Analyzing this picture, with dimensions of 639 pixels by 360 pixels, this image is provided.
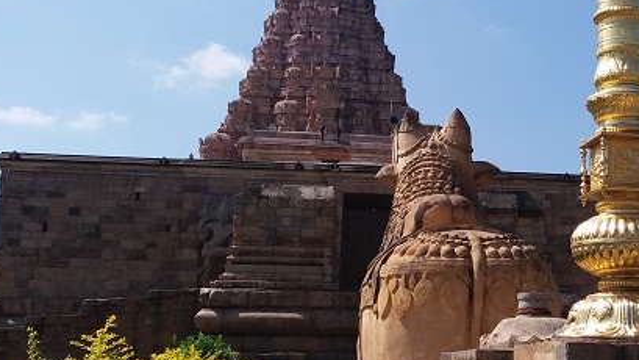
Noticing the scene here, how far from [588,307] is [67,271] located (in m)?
17.9

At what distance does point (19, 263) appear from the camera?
69.0ft

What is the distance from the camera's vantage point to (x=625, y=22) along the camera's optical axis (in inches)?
206

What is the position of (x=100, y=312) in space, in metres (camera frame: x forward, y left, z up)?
(18.10, 4.35, -2.65)

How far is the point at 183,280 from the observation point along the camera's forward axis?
2097 centimetres

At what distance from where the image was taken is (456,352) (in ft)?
23.2

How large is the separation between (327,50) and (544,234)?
2060 cm

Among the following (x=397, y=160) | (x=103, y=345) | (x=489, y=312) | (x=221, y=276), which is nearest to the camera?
(x=103, y=345)

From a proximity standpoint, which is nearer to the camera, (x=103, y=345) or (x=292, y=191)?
(x=103, y=345)

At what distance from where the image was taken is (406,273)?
8414mm

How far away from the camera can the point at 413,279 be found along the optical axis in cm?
836

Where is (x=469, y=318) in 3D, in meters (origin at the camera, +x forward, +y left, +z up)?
(8.23, -1.44, -1.33)

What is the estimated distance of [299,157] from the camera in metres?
32.7

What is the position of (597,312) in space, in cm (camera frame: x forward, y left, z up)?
(471, -155, -74)

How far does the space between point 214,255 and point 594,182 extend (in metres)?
15.5

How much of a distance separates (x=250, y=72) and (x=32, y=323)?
2370cm

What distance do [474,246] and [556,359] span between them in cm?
395

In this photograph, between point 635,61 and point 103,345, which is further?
point 103,345

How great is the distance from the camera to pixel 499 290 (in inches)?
321

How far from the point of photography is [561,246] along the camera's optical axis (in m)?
20.8

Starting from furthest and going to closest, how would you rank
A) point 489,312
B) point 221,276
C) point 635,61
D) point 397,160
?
point 221,276 → point 397,160 → point 489,312 → point 635,61

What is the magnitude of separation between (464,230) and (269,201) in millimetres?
10894
